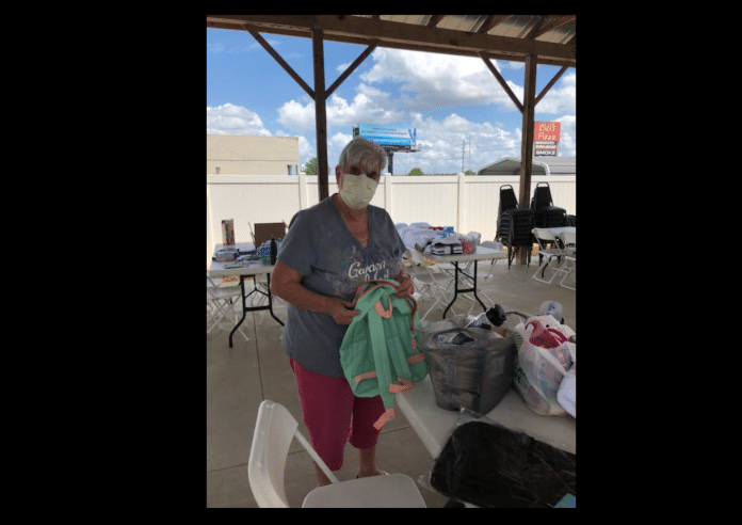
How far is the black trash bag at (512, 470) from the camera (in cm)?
94.1
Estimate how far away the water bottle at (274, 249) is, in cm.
419.5
